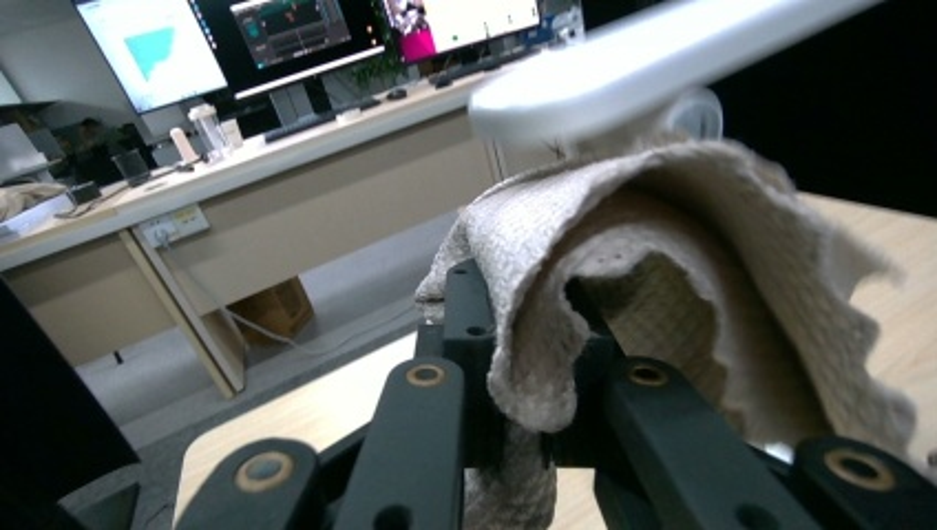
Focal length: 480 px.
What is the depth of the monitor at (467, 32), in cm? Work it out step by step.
Physical size: about 51.5 cm
Edge pixels: (392, 32), (518, 32)
Size in pixels = 518 - 392 = 126 px
Distance from the camera = focal length * physical size / size in pixels = 480 * 51.5 / 126 = 196.2 cm
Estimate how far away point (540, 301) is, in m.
0.074
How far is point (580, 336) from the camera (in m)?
0.075
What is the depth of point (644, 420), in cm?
6.2
